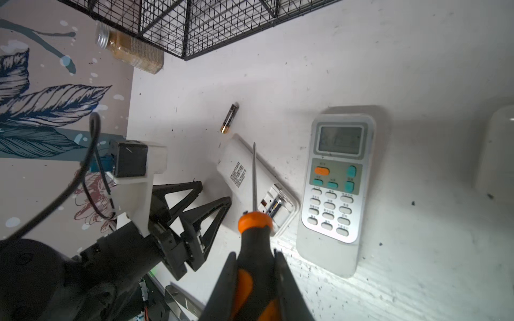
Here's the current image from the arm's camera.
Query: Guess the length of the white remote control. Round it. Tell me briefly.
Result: Best guess, 13 centimetres.
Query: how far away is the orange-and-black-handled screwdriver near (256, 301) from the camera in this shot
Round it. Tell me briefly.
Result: Maybe 7 centimetres.
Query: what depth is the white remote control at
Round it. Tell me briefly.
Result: Close to 16 centimetres.
